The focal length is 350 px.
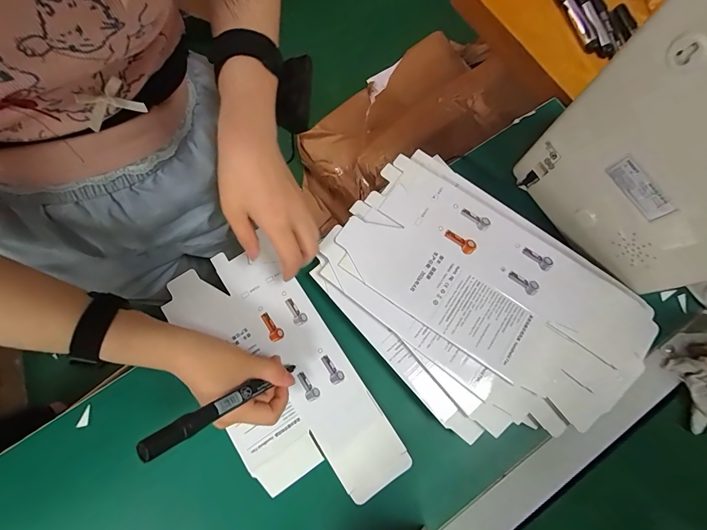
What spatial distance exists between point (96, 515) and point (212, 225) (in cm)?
32.3

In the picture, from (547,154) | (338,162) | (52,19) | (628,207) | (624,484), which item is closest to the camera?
(52,19)

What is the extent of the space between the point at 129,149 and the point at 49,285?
0.433ft

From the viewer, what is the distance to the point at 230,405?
281 millimetres

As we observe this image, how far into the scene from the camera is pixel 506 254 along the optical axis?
34.9 cm

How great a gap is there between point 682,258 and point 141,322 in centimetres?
46.0

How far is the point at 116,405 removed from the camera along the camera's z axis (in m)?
0.41

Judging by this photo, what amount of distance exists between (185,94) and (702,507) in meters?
0.82

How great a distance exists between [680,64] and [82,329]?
1.550ft

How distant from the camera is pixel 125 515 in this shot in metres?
0.36

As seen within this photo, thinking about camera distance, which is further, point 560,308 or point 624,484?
point 624,484

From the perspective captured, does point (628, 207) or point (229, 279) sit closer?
point (628, 207)

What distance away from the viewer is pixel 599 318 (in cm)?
33.3

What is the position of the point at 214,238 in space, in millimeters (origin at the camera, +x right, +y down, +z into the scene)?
(-182, -35, 463)

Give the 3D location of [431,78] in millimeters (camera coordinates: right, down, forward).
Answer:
(249, -594, 1130)

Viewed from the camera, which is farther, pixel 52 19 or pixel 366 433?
pixel 366 433

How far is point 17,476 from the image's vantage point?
35.4 cm

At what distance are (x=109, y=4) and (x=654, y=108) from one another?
350 mm

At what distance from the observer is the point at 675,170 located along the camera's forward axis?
0.26 meters

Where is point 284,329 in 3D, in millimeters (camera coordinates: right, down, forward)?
(-73, 68, 375)

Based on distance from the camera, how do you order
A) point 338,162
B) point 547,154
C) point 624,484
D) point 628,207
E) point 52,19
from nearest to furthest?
point 52,19
point 628,207
point 547,154
point 624,484
point 338,162

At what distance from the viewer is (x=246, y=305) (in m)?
0.38

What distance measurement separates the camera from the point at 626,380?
1.111 ft
